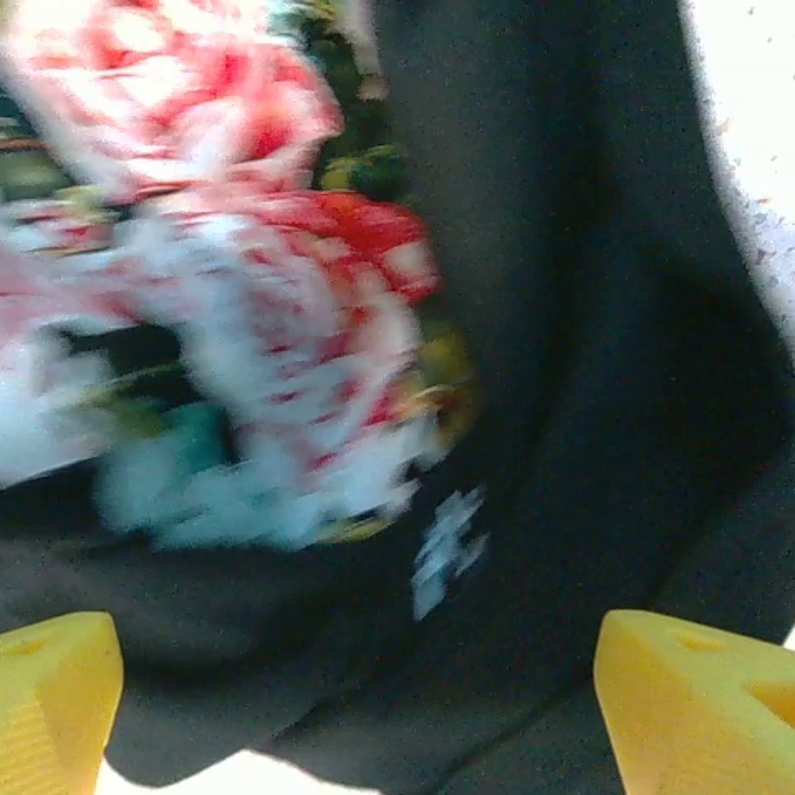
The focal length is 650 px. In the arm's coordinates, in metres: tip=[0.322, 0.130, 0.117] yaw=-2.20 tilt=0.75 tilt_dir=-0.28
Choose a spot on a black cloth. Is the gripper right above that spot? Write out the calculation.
Black cloth: pixel (636, 454)
Spot straight below the gripper: (459, 601)
Error right in the picture ≈ 0.050 m
Error up in the picture ≈ 0.039 m
Picture right, in the arm's axes = (cos(yaw), sin(yaw)) = (cos(-2.20), sin(-2.20)) = (-0.589, -0.808)
Picture up, in the arm's axes = (-sin(yaw), cos(yaw)) = (0.808, -0.589)
Move = error right × picture right + error up × picture up = 0.050 × (-0.589, -0.808) + 0.039 × (0.808, -0.589) = (0.002, -0.063) m
Goal = tip + move = (0.322, 0.130) + (0.002, -0.063) = (0.324, 0.067) m
Distance to move = √(0.002² + (-0.063)²) = 0.063 m
Lined up (within 0.02 m)? 0.063 ≥ 0.02, so no
